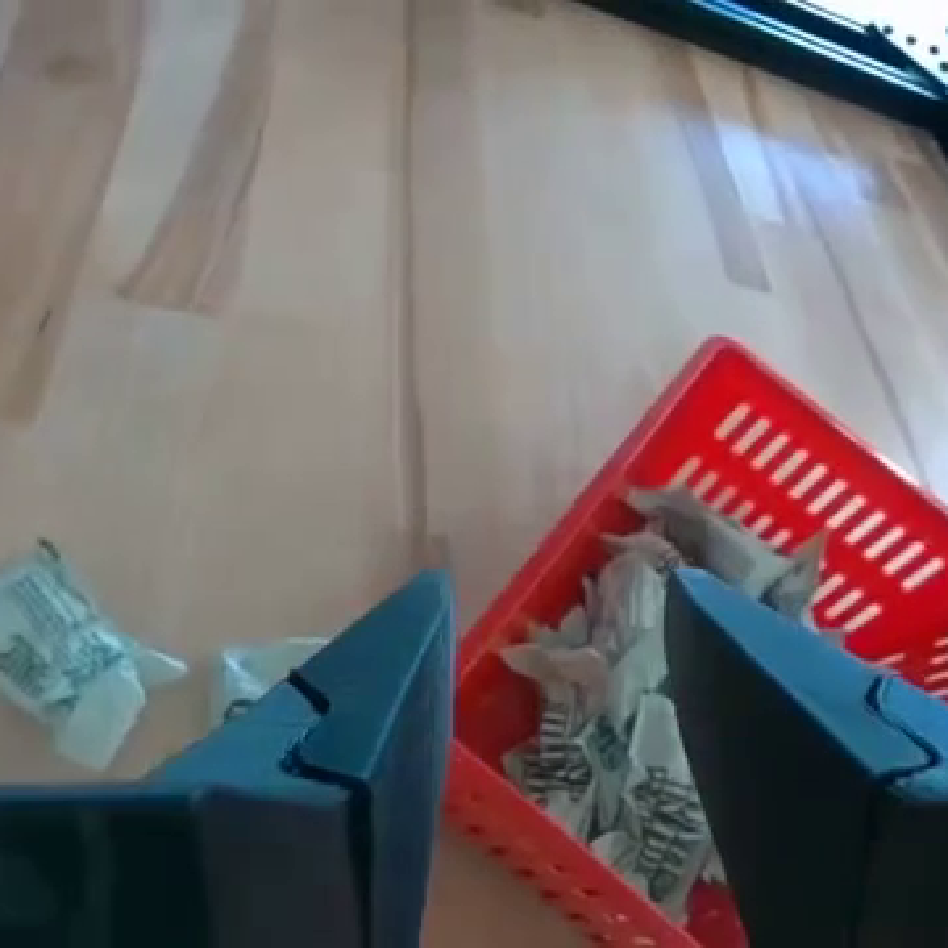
[INFO] L/R offset to the bin near (859, 570): Right: 10 centimetres.
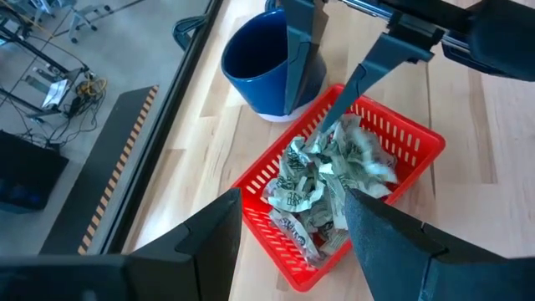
[INFO] L/R offset to the red bin near (409, 137): Right: 10 centimetres.
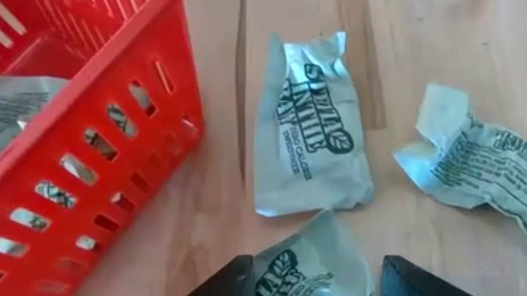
[INFO] L/R offset to the red basket near (12, 157): Left: 6 centimetres.
